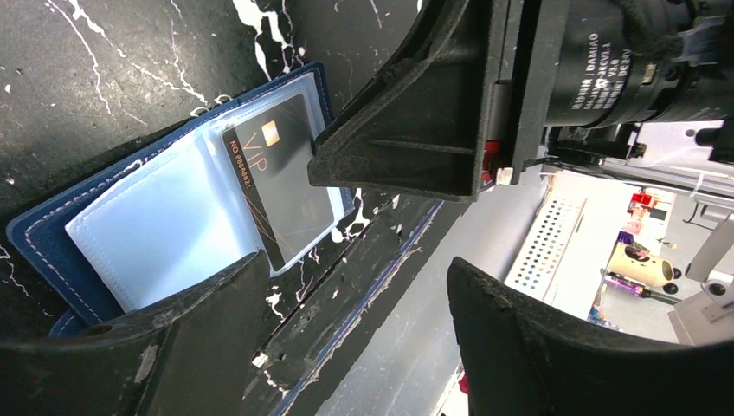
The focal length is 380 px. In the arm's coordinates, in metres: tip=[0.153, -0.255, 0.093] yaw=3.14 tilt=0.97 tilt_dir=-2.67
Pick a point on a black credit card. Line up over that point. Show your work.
Black credit card: pixel (268, 143)
Where the gripper would land: (245, 207)
Gap right in the image ≈ 0.018 m
Gap up in the image ≈ 0.028 m
Image right, in the arm's axes = (cos(yaw), sin(yaw)) = (cos(3.14), sin(3.14)) = (-1.000, 0.002)
Image up, in the arm's axes = (-sin(yaw), cos(yaw)) = (-0.002, -1.000)
Move = gap right · image right + gap up · image up = 0.018 · (-1.000, 0.002) + 0.028 · (-0.002, -1.000) = (-0.018, -0.028) m
Goal = tip + move = (0.153, -0.255) + (-0.018, -0.028) = (0.135, -0.283) m
Length of the move = √((-0.018)² + (-0.028)²) = 0.033 m
Lined up before moving (within 0.02 m)? 0.033 ≥ 0.02, so no
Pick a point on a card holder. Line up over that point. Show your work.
Card holder: pixel (36, 231)
Where the gripper would land: (245, 207)
Gap right in the image ≈ -0.078 m
Gap up in the image ≈ 0.020 m (measured parallel to the ground, though from here the point appears below the landing spot)
Image right, in the arm's axes = (cos(yaw), sin(yaw)) = (cos(3.14), sin(3.14)) = (-1.000, 0.002)
Image up, in the arm's axes = (-sin(yaw), cos(yaw)) = (-0.002, -1.000)
Move = gap right · image right + gap up · image up = -0.078 · (-1.000, 0.002) + 0.020 · (-0.002, -1.000) = (0.078, -0.020) m
Goal = tip + move = (0.153, -0.255) + (0.078, -0.020) = (0.231, -0.275) m
Length of the move = √(0.078² + (-0.020)²) = 0.081 m
Lined up before moving (within 0.02 m)? 0.081 ≥ 0.02, so no
